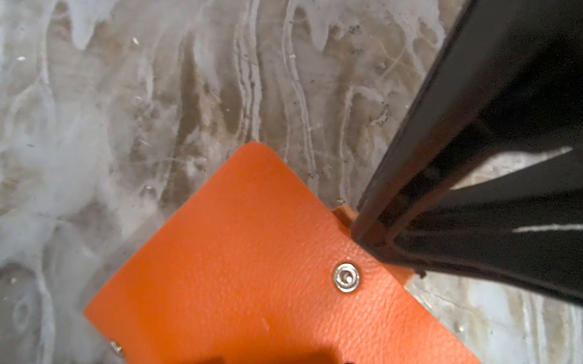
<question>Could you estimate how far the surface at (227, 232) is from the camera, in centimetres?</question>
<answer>Around 10.1 centimetres.</answer>
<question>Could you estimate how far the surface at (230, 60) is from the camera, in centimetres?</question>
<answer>Around 13.5 centimetres.</answer>
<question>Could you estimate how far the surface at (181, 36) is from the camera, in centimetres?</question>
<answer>Around 13.4 centimetres.</answer>
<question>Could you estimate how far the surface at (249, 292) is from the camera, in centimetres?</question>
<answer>Around 9.8 centimetres.</answer>
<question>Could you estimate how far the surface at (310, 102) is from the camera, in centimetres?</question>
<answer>Around 13.5 centimetres.</answer>
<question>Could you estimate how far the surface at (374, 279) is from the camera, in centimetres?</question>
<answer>Around 10.2 centimetres.</answer>
